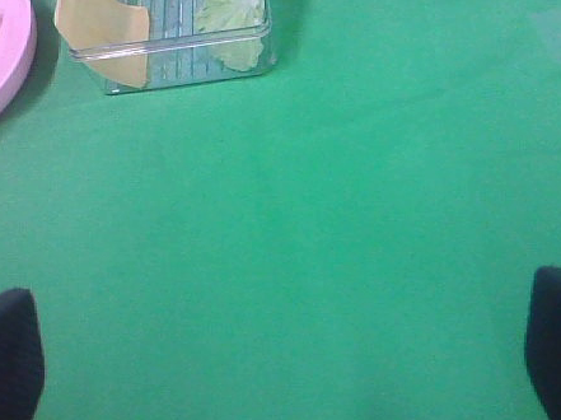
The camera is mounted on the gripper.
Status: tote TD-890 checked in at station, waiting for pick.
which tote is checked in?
Tote TD-890 is checked in.
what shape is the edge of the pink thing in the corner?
curved, like part of a circle
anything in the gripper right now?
no, nothing
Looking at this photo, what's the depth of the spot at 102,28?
43.3 cm
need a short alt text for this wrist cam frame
A mostly empty green surface with a clear container at the top and dark gripper tips at both sides.
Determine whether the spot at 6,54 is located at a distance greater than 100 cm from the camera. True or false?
False
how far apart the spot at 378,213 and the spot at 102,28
23.0 cm
